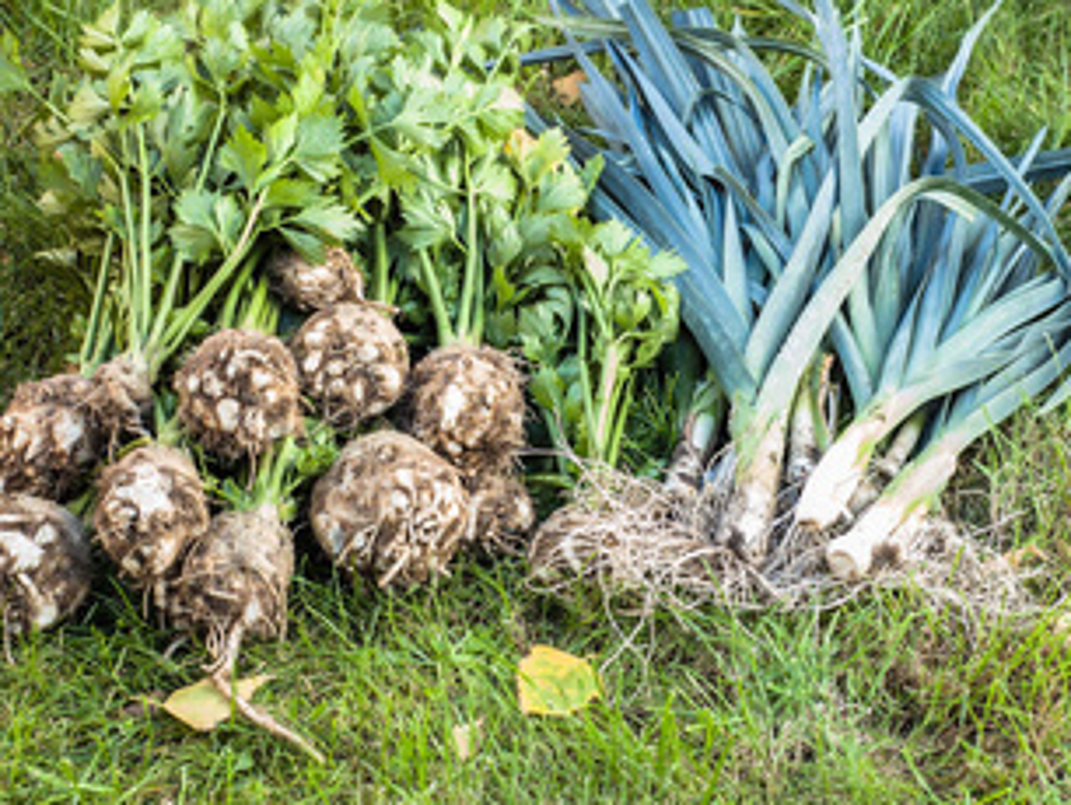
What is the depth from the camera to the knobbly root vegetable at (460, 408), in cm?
231.8
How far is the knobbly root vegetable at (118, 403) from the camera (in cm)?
227.9
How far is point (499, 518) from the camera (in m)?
2.367
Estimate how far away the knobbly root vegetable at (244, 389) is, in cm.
221.5
